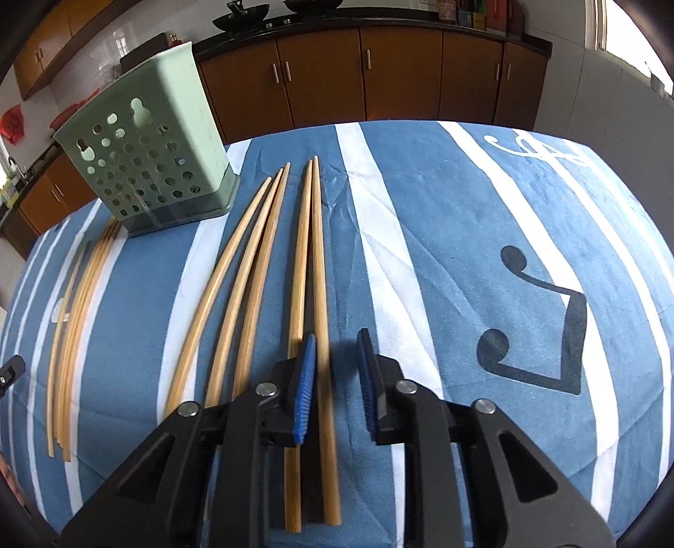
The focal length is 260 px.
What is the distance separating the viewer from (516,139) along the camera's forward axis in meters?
0.252

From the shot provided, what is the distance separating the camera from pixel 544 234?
160 millimetres

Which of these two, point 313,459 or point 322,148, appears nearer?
point 313,459

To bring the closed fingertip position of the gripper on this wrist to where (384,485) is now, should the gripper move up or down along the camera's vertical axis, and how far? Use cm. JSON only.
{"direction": "down", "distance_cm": 6.0}

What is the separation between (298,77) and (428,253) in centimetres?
124.3

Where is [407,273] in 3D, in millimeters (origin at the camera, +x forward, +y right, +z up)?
(151, 42, 0)

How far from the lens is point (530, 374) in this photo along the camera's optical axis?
106 millimetres

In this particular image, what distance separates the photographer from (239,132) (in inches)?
46.03

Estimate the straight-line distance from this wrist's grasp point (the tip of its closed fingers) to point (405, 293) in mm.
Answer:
48

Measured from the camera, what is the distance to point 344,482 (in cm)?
9.1

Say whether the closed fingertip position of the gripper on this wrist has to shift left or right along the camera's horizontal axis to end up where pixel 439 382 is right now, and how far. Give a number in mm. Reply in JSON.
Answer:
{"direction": "right", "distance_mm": 50}

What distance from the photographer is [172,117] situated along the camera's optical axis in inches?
4.77

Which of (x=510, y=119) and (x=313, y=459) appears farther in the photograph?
(x=510, y=119)

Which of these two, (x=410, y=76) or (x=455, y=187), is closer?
(x=455, y=187)

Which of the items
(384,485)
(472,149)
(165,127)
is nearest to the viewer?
(384,485)

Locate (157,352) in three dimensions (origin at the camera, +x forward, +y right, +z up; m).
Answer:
(0.134, -0.116, -0.051)

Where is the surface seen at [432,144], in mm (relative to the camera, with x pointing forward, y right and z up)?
(237, 102, 136)

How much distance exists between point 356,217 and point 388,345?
0.094 meters

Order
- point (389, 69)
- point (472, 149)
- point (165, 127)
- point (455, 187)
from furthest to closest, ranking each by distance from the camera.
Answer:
point (389, 69) → point (472, 149) → point (455, 187) → point (165, 127)

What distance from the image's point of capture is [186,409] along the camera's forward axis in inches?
2.53

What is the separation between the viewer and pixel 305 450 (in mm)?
101

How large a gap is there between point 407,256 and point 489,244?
2.50 inches

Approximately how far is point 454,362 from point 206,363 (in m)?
0.136

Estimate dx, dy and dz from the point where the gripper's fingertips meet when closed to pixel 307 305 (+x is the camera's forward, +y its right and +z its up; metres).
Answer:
(0.016, -0.017, 0.019)

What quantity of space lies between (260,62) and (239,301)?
4.127 feet

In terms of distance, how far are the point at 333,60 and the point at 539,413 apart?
1344 mm

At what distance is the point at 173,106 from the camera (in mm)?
115
